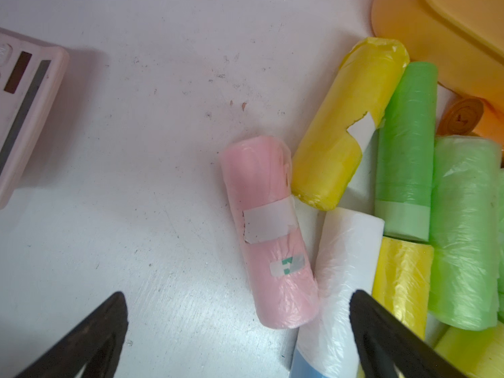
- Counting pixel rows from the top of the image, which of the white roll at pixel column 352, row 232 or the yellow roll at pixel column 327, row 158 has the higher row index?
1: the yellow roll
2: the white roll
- 2: the white roll
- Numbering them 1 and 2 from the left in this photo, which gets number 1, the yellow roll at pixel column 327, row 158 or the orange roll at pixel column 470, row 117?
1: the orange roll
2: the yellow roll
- 2: the yellow roll
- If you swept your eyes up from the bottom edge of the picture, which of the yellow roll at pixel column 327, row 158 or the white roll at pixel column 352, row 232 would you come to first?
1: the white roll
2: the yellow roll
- 1: the white roll
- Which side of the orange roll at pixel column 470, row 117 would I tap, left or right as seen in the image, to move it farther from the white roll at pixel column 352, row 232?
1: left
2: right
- 1: left
